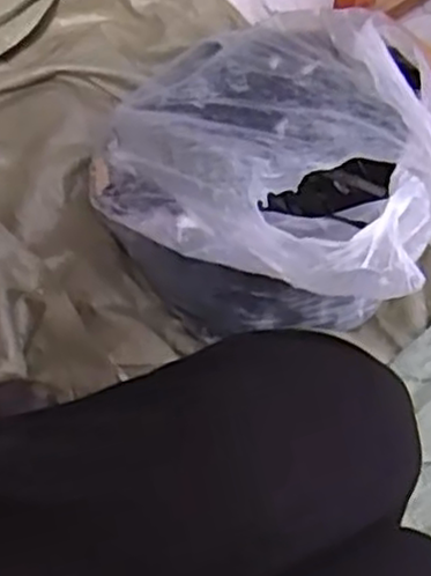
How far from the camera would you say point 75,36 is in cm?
103.8

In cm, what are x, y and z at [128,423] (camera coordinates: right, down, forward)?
(-3.7, 5.9, 35.9)

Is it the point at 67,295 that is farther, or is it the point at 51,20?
the point at 51,20

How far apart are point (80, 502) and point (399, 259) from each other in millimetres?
314

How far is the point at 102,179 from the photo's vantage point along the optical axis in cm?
80.9

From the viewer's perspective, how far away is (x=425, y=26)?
1055mm

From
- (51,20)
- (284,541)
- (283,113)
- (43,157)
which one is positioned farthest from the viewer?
(51,20)

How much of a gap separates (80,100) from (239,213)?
0.413 metres

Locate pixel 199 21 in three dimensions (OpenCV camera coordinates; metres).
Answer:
(-0.018, -0.328, 1.033)

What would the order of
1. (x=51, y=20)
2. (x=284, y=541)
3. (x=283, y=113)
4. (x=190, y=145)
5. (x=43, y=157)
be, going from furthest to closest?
(x=51, y=20) > (x=43, y=157) > (x=283, y=113) > (x=190, y=145) > (x=284, y=541)

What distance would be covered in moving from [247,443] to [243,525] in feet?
0.120

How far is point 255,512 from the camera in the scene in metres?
0.353

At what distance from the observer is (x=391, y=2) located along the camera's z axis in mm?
1015

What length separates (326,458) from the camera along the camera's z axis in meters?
0.377

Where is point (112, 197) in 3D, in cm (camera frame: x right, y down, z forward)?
(-9.5, -8.5, 79.2)

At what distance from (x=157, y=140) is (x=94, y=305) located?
0.585ft

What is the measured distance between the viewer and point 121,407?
0.368m

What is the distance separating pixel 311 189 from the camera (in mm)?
811

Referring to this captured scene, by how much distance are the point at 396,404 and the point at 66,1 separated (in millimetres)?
795

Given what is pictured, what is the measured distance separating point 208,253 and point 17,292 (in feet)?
0.664

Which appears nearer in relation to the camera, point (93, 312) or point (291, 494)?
point (291, 494)

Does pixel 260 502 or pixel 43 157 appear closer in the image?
pixel 260 502

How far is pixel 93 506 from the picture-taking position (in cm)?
32.9
